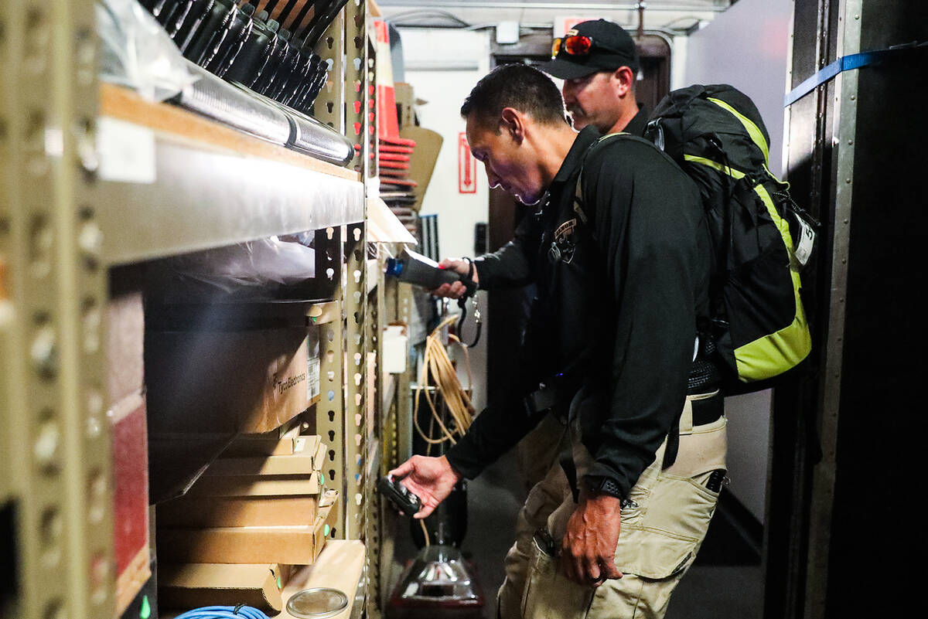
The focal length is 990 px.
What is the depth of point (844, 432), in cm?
223.2
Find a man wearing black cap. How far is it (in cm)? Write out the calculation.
Position in the image: (598, 77)
Edges: (578, 24), (620, 130)
Size in pixels = sqrt((620 - 578)^2 + (130 - 24)^2) = 114 px
Real size: about 31.6 cm
Distance from the camera = focal length * real size / size in pixels = 990 * 31.6 / 114 = 274.4 cm
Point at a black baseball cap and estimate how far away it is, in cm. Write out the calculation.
Position in the image: (598, 54)
Edges: (538, 68), (632, 40)
Size in pixels = sqrt((632 - 538)^2 + (68 - 40)^2) = 98 px
Real size: about 27.0 cm
Distance from the camera = focal length * real size / size in pixels = 990 * 27.0 / 98 = 272.8 cm
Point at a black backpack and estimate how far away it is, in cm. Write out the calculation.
Position in the image: (741, 229)
Edges: (704, 87), (779, 373)
Size in pixels = sqrt((779 - 704)^2 + (373 - 87)^2) = 296 px
Real size: about 59.8 cm
Distance from the camera = focal length * real size / size in pixels = 990 * 59.8 / 296 = 200.0 cm
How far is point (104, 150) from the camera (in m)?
0.96
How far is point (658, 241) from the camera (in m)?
1.80
